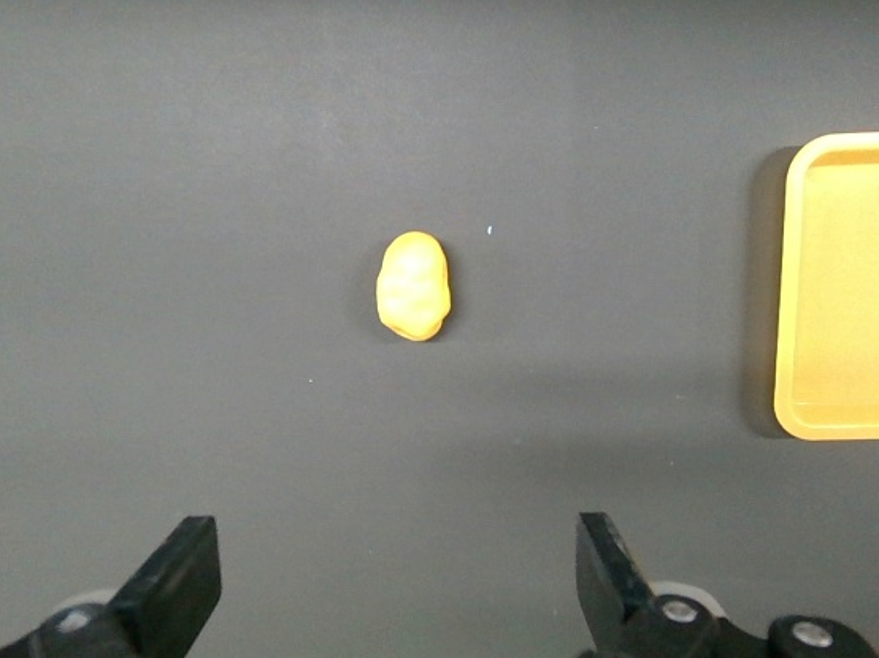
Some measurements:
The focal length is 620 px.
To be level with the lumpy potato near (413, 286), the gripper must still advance 35.4 centimetres.
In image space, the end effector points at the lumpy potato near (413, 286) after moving up.
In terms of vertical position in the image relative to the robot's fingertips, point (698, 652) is further down.
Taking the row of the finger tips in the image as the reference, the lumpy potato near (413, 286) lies above it.
